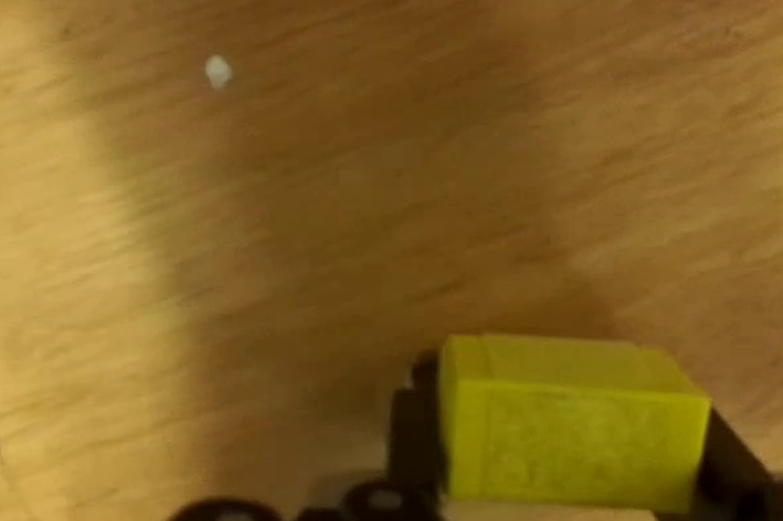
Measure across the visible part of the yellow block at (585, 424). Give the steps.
Physical size: about 3.9 cm
Edge pixels: (440, 415), (706, 432)
Size in pixels = sqrt((706 - 440)^2 + (432 - 415)^2) = 267 px
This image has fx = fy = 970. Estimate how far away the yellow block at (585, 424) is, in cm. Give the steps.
Depth = focal length * physical size / size in pixels = 970 * 3.9 / 267 = 14.2 cm
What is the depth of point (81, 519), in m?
0.183
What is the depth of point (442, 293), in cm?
17.3
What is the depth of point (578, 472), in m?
0.142
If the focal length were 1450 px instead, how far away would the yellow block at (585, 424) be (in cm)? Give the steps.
Depth = focal length * physical size / size in pixels = 1450 * 3.9 / 267 = 21.2 cm
